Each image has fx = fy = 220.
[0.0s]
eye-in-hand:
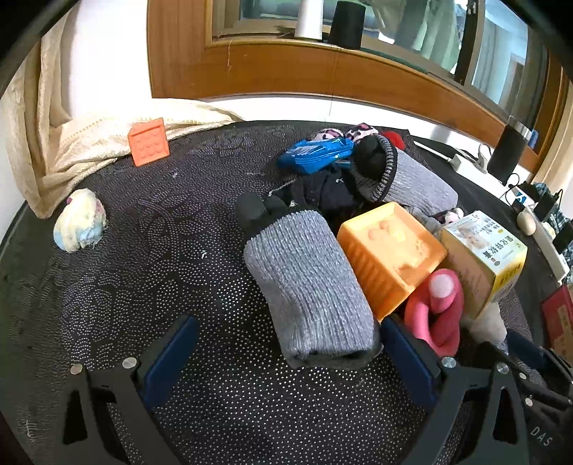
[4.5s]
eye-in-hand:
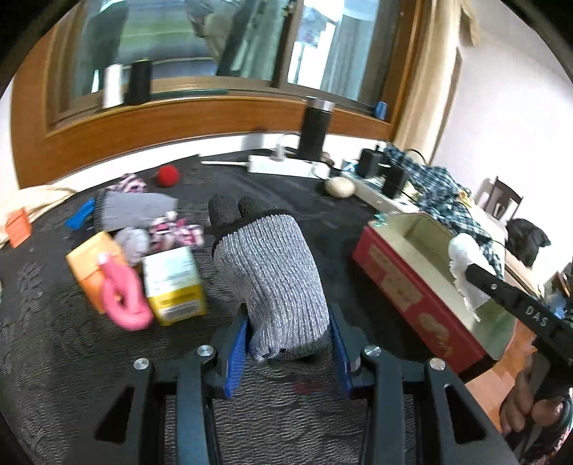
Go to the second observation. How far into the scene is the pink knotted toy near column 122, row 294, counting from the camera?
The camera is 6.0 inches from the pink knotted toy near column 122, row 294.

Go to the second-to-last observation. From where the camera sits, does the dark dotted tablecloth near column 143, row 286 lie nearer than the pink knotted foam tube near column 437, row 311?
no

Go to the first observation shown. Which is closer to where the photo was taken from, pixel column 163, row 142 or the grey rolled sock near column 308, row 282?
The closer one is the grey rolled sock near column 308, row 282.

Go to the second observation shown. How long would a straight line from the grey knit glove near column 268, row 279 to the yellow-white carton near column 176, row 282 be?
Estimated: 4.0 inches.

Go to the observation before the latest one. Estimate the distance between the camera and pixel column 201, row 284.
About 5.8 inches.

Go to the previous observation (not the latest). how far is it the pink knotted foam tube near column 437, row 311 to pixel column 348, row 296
It comes to 2.3 inches.

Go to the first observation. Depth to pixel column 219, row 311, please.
Pixel column 219, row 311 sits about 5.3 inches away.

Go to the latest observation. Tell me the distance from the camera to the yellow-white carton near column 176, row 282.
Somewhere near 6.3 inches.

